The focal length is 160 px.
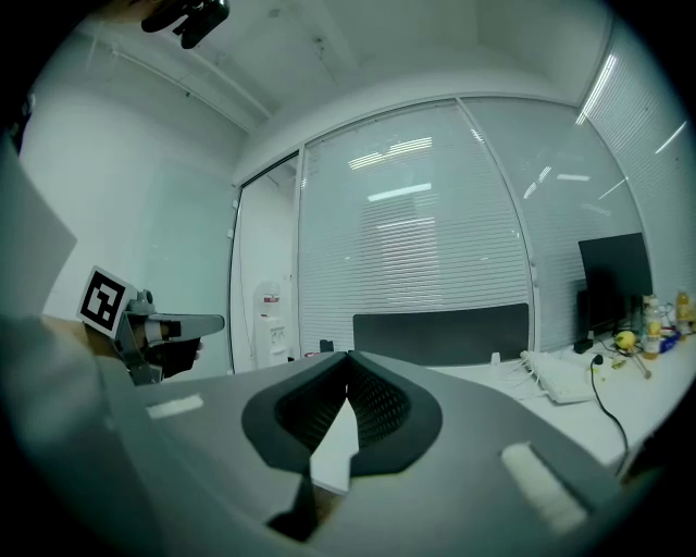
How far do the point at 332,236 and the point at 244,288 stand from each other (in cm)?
155.1

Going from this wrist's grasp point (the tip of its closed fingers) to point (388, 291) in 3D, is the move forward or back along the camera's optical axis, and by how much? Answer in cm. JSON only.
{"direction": "forward", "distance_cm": 66.3}

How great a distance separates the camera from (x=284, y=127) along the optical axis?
138.4 centimetres

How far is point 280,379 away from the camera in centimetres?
6.7

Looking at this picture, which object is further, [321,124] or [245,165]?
[245,165]

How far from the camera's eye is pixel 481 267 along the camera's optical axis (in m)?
0.606

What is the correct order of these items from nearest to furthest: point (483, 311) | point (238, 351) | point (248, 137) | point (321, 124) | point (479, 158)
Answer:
point (483, 311) → point (479, 158) → point (321, 124) → point (238, 351) → point (248, 137)

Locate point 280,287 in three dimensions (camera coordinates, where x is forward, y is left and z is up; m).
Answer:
(2.248, 0.974, -0.213)

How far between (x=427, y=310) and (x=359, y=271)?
0.383 m

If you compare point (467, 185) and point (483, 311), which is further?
point (467, 185)

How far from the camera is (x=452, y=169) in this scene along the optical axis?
2.292ft

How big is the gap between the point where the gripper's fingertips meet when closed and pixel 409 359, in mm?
704

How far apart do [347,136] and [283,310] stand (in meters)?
2.070

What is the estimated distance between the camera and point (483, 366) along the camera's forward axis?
0.518 metres

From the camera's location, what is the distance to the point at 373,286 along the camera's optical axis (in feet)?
2.638

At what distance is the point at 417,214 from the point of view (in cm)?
75.6

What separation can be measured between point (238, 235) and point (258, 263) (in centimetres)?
47.1

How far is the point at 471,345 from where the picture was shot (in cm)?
55.7

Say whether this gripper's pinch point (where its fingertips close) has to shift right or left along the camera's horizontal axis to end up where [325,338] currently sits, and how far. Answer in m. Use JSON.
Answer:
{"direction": "left", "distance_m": 0.118}

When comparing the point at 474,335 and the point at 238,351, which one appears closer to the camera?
the point at 474,335

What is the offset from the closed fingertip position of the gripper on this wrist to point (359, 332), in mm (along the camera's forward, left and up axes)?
(665, -62, -237)

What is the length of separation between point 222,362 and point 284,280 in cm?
135.3

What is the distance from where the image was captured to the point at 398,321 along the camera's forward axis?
2.304ft

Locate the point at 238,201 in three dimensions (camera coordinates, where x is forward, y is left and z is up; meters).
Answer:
(1.579, 1.240, 0.806)

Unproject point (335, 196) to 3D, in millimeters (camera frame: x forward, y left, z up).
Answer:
(978, 79, 482)

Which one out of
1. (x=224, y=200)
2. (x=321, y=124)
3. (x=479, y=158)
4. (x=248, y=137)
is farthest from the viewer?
(x=248, y=137)

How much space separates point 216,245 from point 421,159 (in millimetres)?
1837
